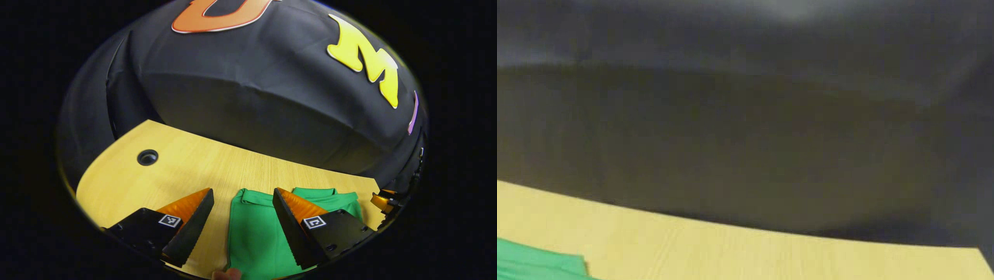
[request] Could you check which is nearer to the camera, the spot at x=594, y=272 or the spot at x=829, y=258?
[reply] the spot at x=594, y=272
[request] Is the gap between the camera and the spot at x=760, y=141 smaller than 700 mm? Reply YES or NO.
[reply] YES
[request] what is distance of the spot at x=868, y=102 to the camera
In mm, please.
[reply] 258 mm
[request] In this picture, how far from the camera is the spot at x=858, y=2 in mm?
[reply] 219 mm
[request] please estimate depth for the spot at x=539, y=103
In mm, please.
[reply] 272 mm
